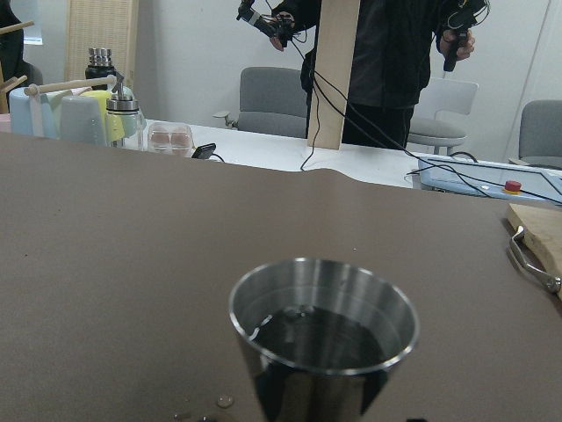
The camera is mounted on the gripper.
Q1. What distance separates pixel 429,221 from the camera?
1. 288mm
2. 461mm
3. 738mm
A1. 2. 461mm

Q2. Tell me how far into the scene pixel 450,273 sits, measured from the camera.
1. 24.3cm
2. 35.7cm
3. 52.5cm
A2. 2. 35.7cm

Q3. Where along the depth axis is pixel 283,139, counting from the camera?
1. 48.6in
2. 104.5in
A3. 1. 48.6in

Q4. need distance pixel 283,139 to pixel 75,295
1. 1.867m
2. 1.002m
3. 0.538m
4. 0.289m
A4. 2. 1.002m

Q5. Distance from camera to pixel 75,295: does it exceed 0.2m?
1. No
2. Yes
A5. 2. Yes

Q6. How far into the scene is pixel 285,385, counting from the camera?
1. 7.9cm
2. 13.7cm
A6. 2. 13.7cm

